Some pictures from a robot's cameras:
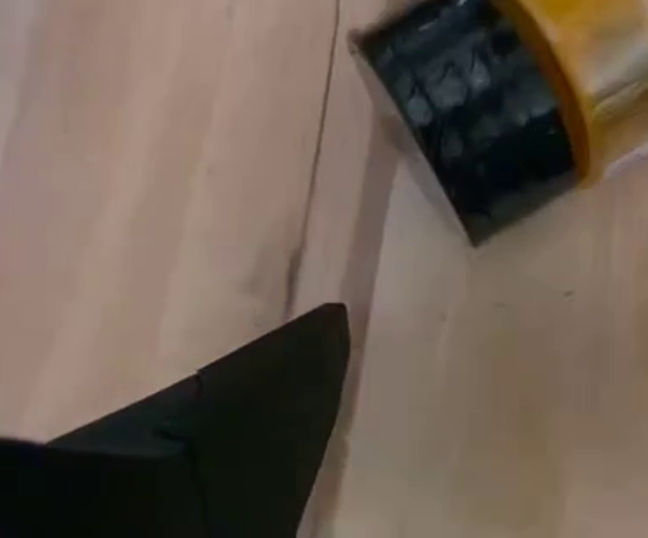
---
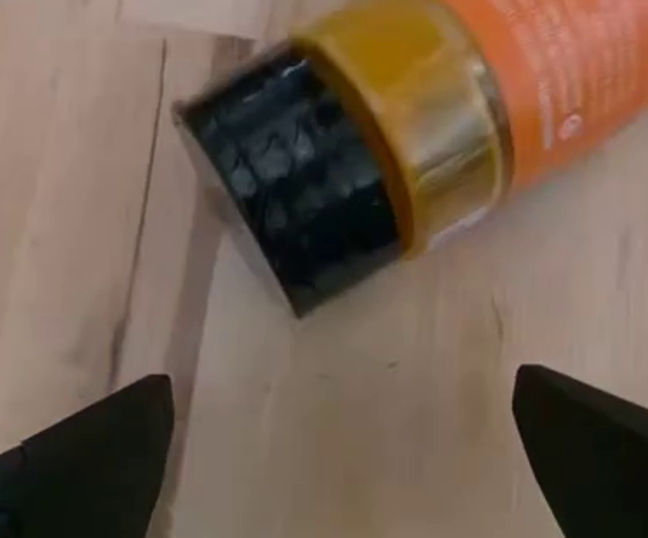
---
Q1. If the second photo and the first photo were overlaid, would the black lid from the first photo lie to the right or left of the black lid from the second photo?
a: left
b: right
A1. b

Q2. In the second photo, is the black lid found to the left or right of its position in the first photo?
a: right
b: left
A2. b

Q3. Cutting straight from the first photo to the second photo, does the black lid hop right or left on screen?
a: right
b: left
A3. b

